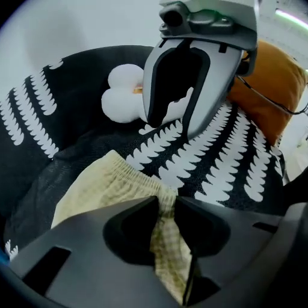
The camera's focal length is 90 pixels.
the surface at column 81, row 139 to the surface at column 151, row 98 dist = 25.4 cm
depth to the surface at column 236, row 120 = 18.0 cm
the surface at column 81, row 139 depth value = 23.4 cm
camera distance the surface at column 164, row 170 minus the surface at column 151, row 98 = 4.4 cm
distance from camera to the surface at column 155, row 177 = 13.0 cm
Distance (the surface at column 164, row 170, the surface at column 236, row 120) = 24.3 cm
